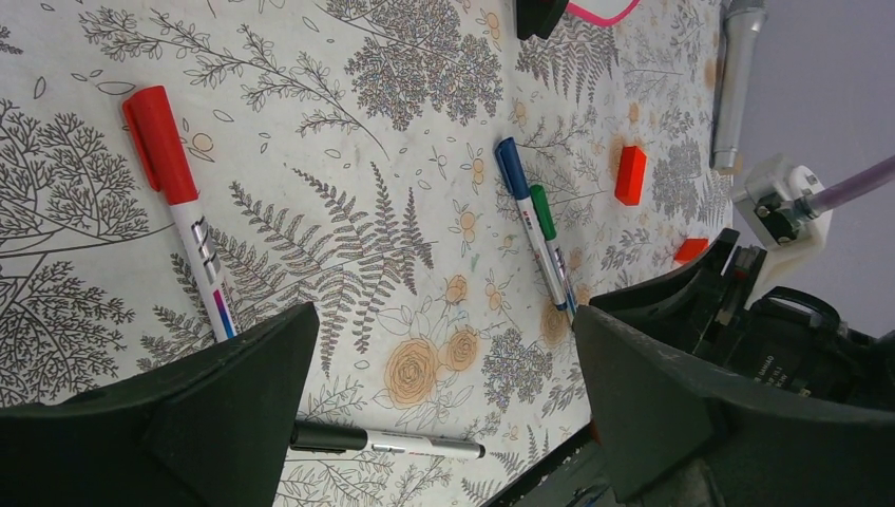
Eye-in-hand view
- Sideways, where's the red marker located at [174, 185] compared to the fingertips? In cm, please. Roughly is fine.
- 10 centimeters left
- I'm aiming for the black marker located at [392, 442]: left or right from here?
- left
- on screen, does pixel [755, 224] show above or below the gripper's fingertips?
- above
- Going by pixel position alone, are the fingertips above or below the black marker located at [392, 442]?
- above
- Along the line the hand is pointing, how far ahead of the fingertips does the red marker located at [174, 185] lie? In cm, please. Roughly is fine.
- 5 centimeters
